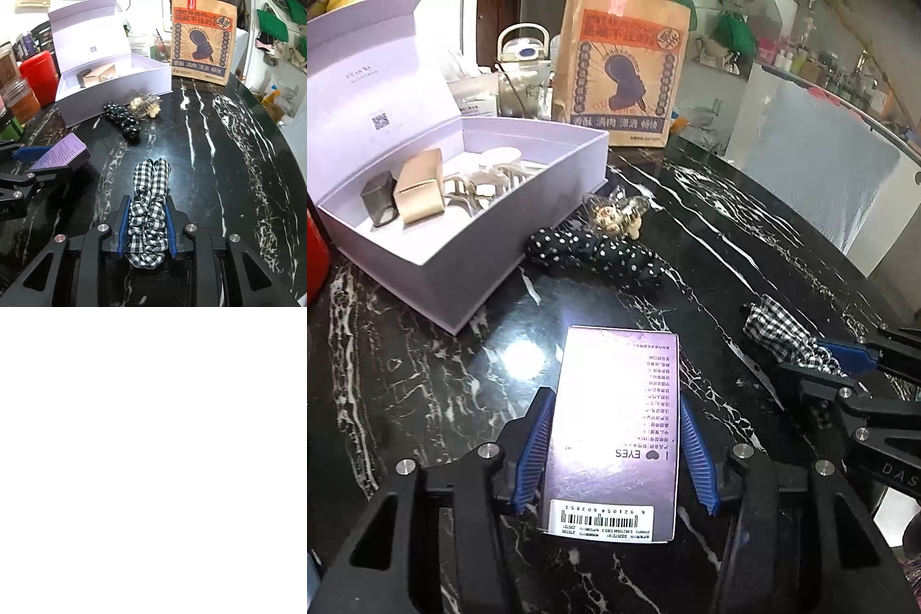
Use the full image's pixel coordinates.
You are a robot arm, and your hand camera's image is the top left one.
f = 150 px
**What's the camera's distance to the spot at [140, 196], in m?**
Roughly 0.106 meters.

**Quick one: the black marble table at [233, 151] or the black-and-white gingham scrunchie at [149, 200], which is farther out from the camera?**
The black marble table.

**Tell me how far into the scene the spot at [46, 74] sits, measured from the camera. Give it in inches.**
Roughly 10.2 inches.

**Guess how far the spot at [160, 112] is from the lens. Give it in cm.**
Roughly 24.1 centimeters.

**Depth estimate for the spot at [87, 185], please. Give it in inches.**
Roughly 6.2 inches.

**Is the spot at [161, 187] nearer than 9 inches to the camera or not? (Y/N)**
Y.

